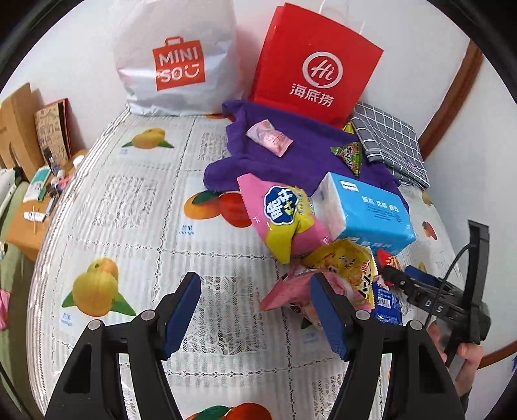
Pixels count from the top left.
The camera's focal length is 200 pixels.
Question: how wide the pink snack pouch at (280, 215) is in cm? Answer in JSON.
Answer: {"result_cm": 6.1}

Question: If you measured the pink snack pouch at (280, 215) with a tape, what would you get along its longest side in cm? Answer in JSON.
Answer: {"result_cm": 8.8}

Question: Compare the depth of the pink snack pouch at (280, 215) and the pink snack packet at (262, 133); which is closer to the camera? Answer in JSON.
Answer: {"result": "pink snack pouch"}

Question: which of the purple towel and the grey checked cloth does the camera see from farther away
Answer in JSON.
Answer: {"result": "grey checked cloth"}

